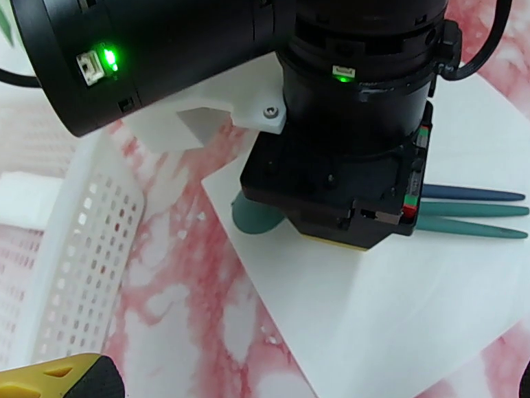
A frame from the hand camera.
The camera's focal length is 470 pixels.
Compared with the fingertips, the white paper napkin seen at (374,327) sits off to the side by 40 mm to the right.
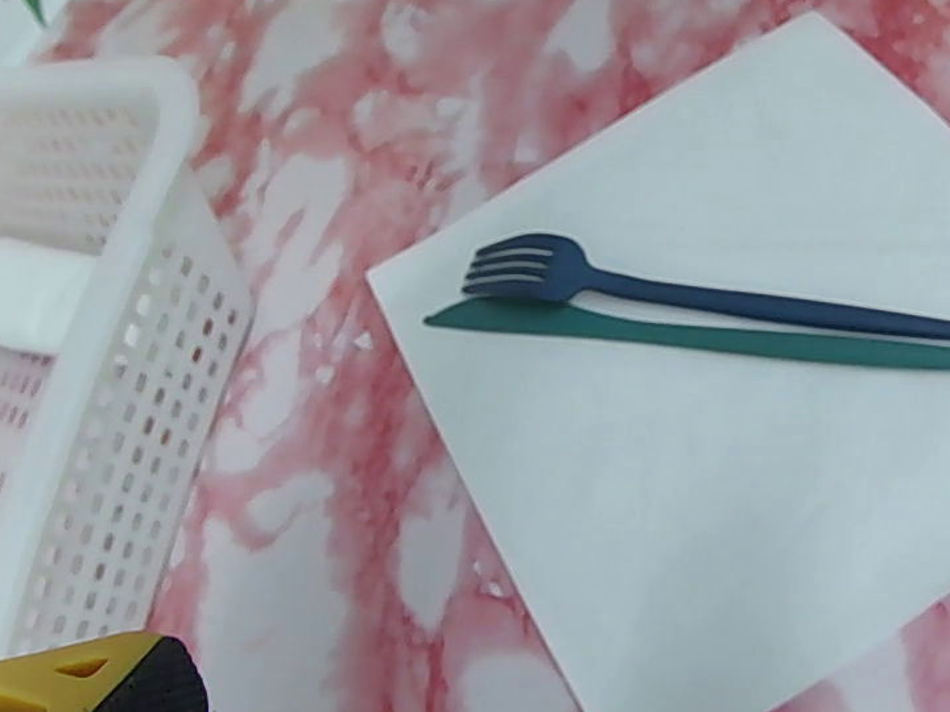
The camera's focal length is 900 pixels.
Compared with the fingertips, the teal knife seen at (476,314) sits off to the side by 21 mm to the left.
